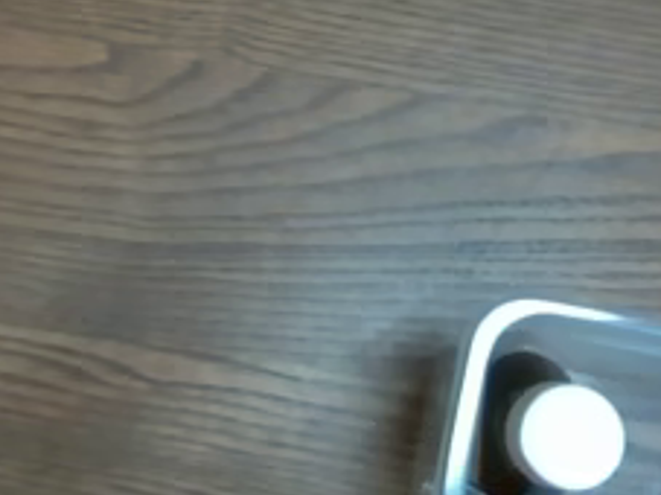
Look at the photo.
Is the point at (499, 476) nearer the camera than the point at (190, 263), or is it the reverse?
The point at (499, 476).
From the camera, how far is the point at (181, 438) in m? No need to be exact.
0.37 meters.
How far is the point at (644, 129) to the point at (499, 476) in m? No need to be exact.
0.18 meters.
